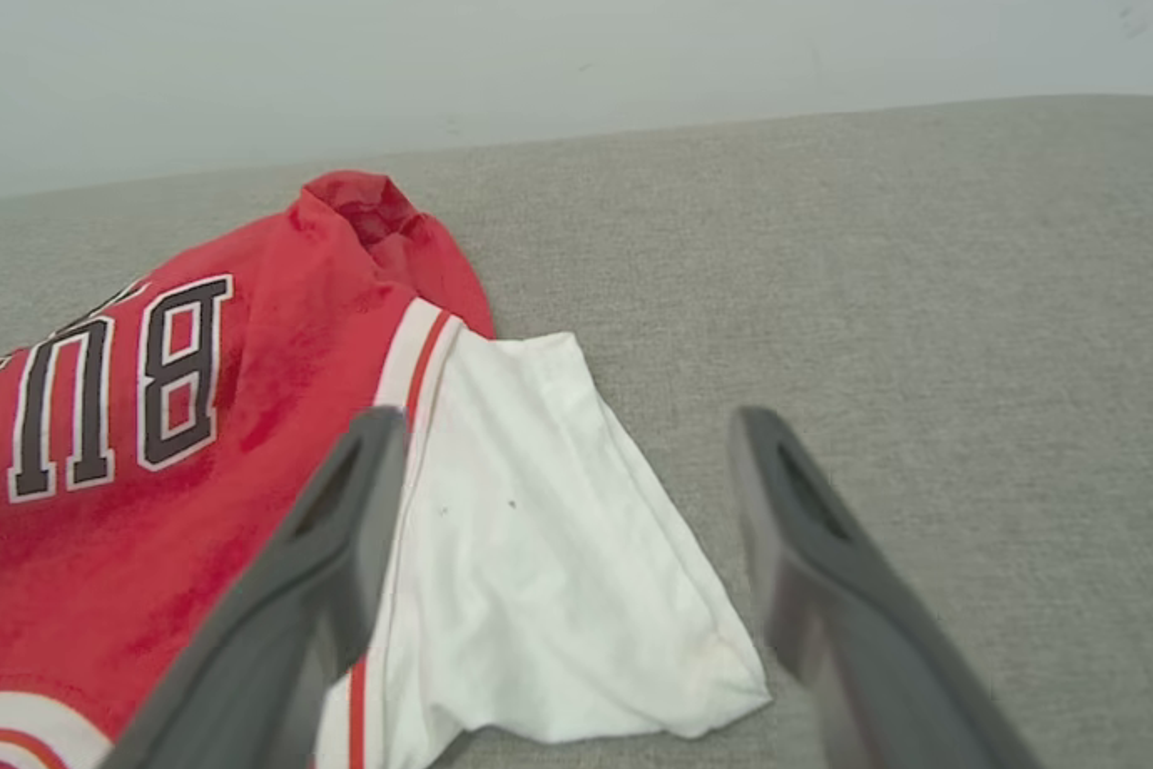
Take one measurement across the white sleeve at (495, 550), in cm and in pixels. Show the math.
True size: about 12.8 cm
Opposite edges: (445, 330), (539, 740)
Size in the image = sqrt((539 - 445)^2 + (740 - 330)^2) = 421 px
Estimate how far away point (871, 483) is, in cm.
24.7
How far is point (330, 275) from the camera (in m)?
0.278
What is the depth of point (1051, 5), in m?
0.549
